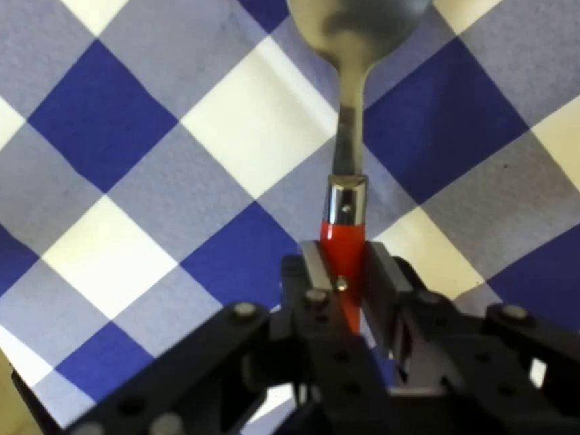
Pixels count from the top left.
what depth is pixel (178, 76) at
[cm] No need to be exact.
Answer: Close to 18 centimeters.
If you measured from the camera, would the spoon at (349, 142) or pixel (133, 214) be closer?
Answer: It's the spoon at (349, 142).
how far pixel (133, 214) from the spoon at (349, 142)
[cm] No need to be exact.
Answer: Close to 10 centimeters.
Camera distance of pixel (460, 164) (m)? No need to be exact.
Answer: Roughly 0.18 meters from the viewpoint.
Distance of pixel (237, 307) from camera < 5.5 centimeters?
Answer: No
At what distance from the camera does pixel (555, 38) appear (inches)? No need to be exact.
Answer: About 7 inches.
